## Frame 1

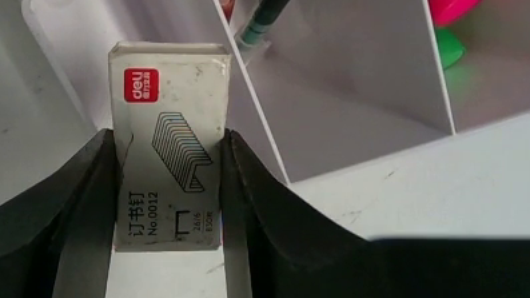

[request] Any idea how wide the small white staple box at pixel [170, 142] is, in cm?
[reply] 2.6 centimeters
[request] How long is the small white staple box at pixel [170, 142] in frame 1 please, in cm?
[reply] 5.6 centimeters
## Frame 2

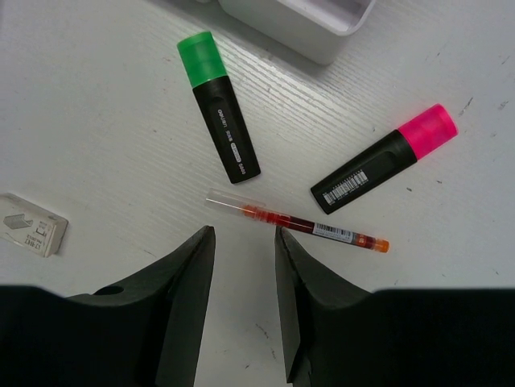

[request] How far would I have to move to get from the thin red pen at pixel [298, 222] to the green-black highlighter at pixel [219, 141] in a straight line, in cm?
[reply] 8.4 centimeters
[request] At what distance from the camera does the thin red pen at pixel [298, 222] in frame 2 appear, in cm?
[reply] 23.7 centimeters
